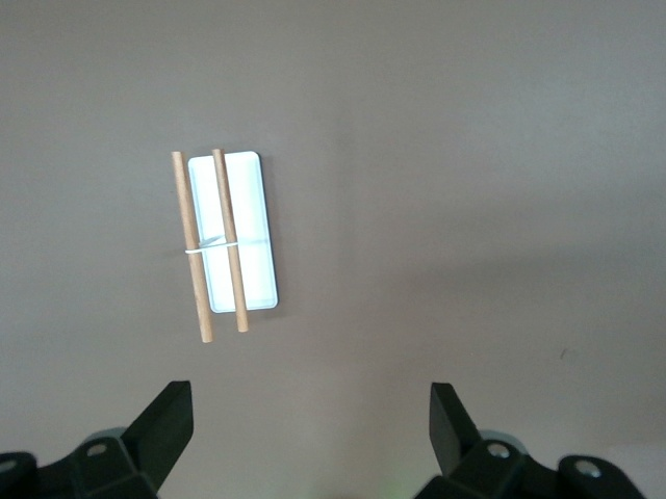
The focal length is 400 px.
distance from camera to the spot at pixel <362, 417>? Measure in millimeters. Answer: around 668 mm
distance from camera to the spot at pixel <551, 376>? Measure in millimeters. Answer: around 648 mm
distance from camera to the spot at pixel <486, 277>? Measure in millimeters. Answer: around 624 mm
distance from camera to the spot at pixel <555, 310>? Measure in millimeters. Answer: around 629 mm
